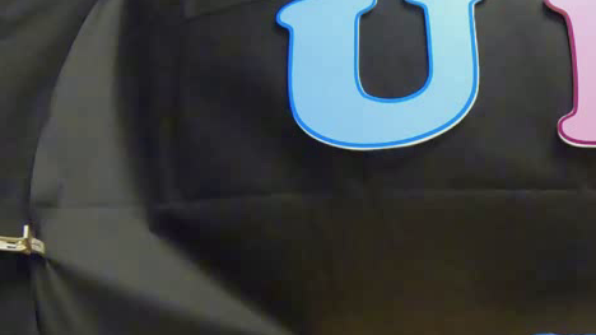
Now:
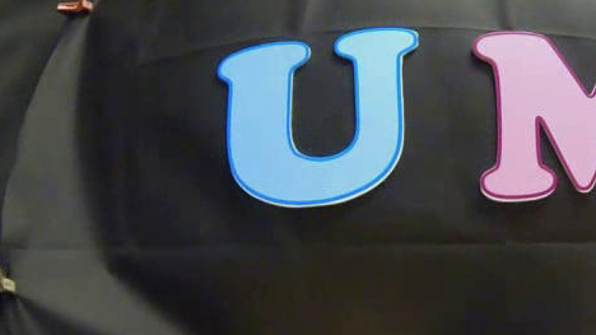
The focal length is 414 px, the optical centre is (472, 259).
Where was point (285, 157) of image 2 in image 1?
[353, 99]
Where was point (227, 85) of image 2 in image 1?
[287, 31]
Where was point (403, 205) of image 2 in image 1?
[478, 149]
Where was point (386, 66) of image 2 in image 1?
[458, 13]
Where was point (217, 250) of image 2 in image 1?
[273, 200]
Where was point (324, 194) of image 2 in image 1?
[395, 136]
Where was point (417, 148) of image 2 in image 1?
[492, 91]
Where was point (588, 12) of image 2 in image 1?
out of view
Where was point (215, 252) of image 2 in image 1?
[272, 203]
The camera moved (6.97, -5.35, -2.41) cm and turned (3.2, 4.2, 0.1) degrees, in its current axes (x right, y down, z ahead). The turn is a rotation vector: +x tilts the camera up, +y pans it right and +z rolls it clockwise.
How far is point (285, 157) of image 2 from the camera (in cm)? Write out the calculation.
Match in image 1: (353, 99)
Lens distortion: too large to triangulate
Depth by eye ≈ 55.7 cm
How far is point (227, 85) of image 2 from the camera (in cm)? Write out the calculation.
Match in image 1: (287, 31)
Lens distortion: too large to triangulate
Depth by eye ≈ 51.8 cm
